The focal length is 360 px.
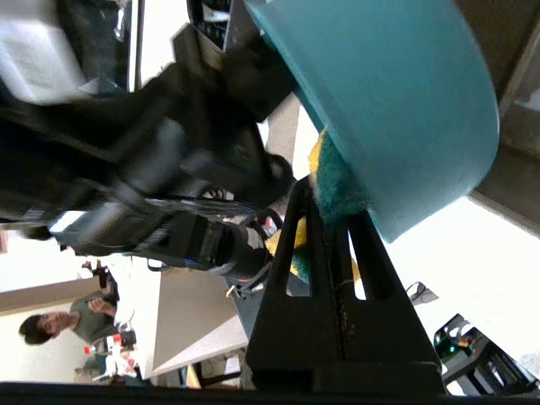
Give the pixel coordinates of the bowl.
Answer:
(395, 102)

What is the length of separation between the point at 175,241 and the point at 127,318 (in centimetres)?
141.2

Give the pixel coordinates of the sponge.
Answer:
(336,188)

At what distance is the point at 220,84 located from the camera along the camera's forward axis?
0.19 metres

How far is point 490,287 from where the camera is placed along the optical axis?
0.937 feet

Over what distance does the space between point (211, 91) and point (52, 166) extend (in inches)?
3.86

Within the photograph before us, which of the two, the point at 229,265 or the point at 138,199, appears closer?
the point at 138,199

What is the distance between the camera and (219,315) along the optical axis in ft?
5.89

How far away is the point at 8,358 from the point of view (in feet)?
9.95

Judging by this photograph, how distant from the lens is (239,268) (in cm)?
54.6

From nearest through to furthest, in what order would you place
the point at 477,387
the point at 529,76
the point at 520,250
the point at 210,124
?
the point at 210,124
the point at 520,250
the point at 529,76
the point at 477,387

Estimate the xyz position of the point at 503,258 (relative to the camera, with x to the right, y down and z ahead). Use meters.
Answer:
(0.184, 0.044, 0.275)

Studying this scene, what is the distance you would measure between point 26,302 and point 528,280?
3.71 metres

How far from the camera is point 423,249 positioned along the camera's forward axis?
1.103ft

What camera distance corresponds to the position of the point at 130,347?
161.2 centimetres

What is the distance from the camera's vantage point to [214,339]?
1.76m

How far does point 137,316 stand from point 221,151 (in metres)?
1.62

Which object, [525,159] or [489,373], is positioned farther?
[489,373]

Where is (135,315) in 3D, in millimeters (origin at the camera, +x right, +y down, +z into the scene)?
(-593, 497, 1617)
